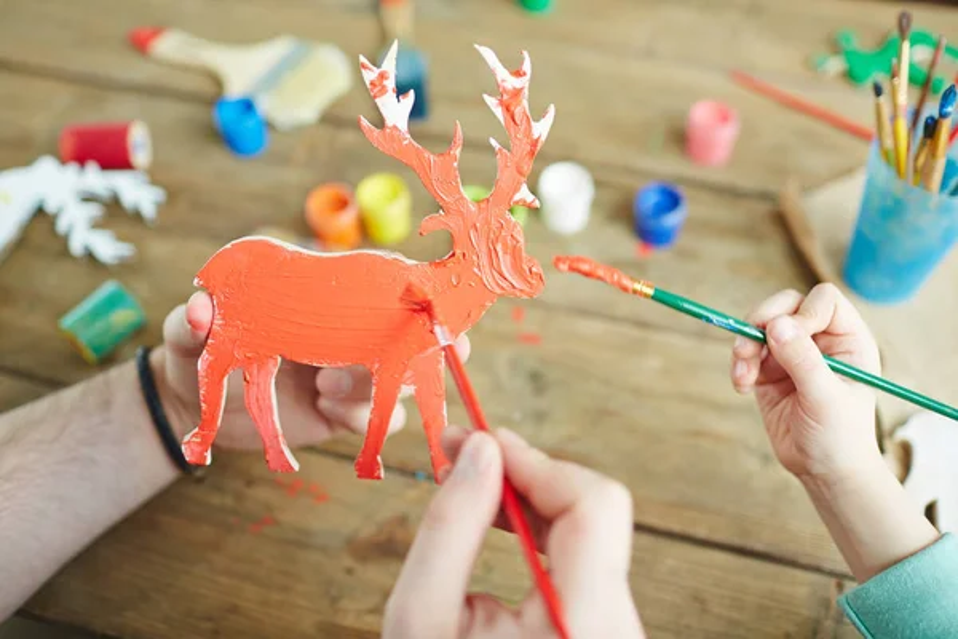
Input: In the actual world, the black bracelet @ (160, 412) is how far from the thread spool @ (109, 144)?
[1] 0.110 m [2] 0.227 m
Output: [2] 0.227 m
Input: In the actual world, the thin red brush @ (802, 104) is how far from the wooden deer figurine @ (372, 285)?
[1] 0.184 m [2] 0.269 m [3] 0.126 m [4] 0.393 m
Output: [4] 0.393 m
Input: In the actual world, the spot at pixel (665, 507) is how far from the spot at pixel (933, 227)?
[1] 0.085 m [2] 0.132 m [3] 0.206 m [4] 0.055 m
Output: [3] 0.206 m
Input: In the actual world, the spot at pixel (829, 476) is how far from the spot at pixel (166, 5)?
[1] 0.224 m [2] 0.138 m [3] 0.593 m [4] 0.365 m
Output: [3] 0.593 m
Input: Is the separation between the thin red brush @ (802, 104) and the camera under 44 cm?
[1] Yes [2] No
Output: [2] No
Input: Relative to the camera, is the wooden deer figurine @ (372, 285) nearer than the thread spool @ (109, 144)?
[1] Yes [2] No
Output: [1] Yes
